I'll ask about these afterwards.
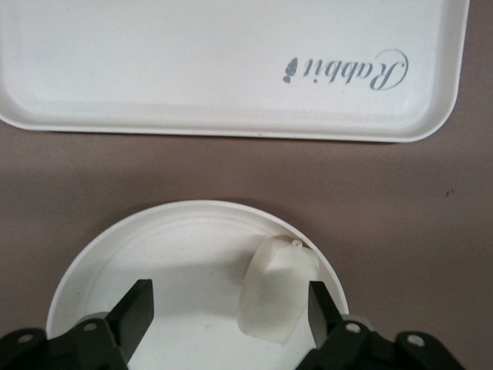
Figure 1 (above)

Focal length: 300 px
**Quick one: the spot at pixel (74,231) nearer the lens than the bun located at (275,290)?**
no

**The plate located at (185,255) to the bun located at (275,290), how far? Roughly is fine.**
roughly 3 inches

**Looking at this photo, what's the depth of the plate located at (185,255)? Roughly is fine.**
Estimated at 8 inches.

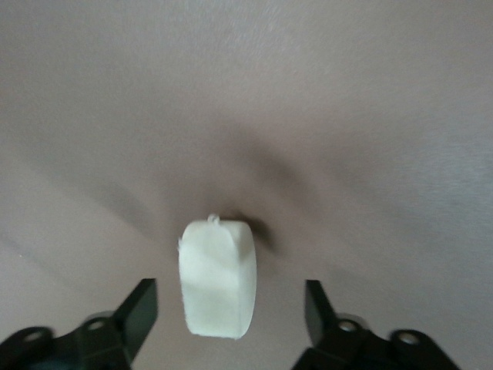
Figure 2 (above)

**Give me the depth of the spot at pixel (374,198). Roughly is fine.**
That's 6 inches.

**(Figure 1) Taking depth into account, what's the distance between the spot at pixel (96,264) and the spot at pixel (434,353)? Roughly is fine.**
Just about 7 inches.

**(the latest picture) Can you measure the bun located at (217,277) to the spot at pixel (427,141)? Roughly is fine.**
Somewhere around 5 inches.

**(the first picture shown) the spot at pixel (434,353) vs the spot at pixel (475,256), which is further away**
I'd go with the spot at pixel (475,256).

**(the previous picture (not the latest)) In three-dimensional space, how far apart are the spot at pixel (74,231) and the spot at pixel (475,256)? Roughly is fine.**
That's roughly 12 inches.

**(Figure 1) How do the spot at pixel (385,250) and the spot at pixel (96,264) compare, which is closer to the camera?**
Looks like the spot at pixel (96,264).

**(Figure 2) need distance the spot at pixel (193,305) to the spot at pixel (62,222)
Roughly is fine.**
That's roughly 5 inches.

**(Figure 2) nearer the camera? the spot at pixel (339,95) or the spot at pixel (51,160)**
The spot at pixel (339,95) is closest.

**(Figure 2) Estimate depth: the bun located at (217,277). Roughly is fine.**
6 inches or so.

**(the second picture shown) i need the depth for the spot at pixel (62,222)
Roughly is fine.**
It's roughly 8 inches from the lens.

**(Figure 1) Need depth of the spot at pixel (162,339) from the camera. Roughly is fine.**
Its depth is about 8 inches.

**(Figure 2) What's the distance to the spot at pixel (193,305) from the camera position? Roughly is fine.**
Around 6 inches.

